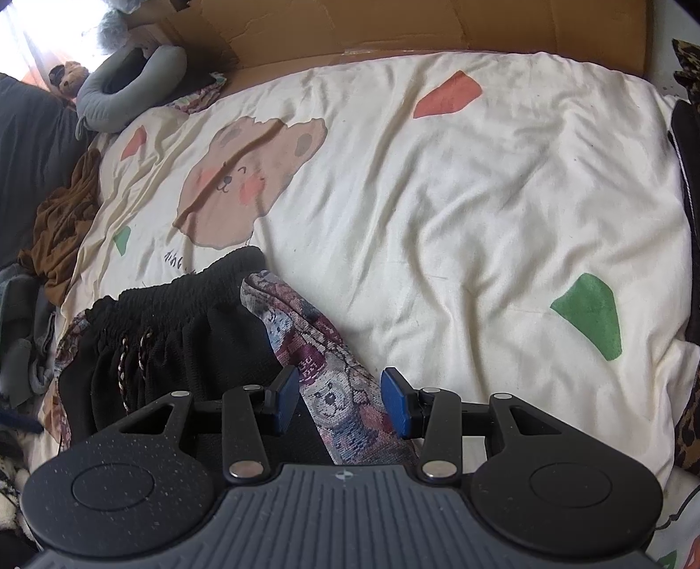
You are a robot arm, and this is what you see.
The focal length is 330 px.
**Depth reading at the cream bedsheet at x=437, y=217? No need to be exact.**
22 cm.

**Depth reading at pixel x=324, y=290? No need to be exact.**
24 cm.

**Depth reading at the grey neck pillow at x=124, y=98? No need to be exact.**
46 cm.

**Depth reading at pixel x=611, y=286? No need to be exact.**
15 cm.

